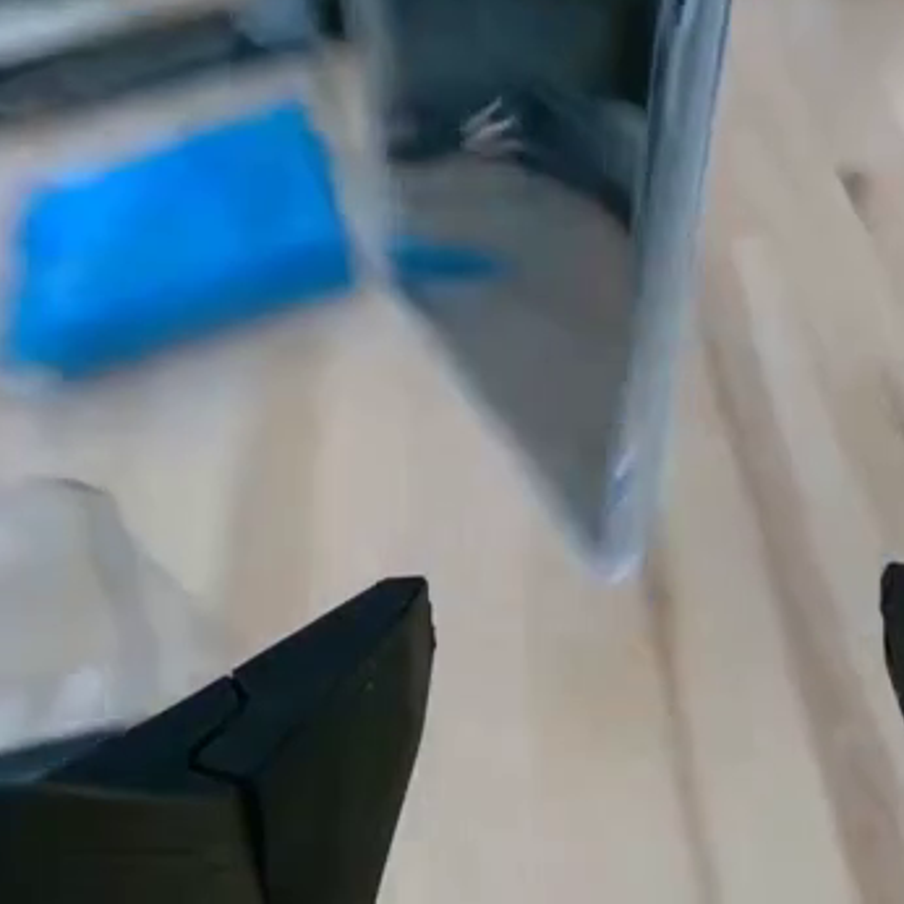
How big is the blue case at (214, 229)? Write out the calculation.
Actual size ≈ 20.0 cm
Edges: (15, 296), (332, 191)
Apparent size = √((332 − 15)² + (296 − 191)²) = 334 px
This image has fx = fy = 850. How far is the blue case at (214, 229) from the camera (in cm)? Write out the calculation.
Depth = focal length × actual size / apparent size = 850 × 20.0 / 334 = 50.9 cm
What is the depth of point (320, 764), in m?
0.07
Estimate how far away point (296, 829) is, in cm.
6.7
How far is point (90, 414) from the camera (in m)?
0.47
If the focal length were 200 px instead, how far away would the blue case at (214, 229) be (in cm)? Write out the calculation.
Depth = focal length × actual size / apparent size = 200 × 20.0 / 334 = 12.0 cm
